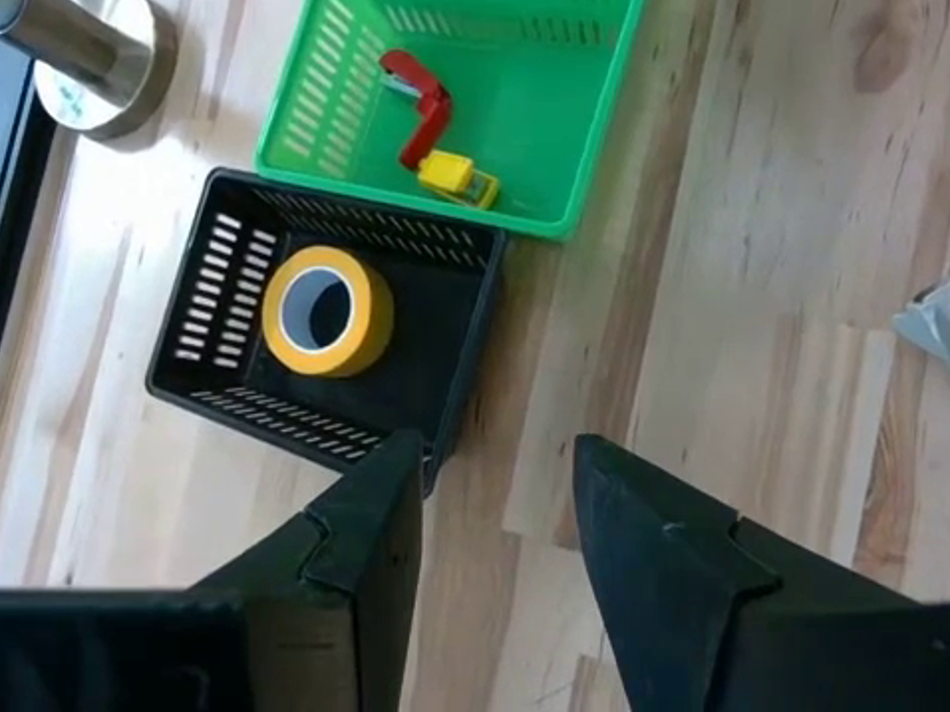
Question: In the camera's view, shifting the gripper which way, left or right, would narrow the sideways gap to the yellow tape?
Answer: left

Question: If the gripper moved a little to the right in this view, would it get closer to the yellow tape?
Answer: no

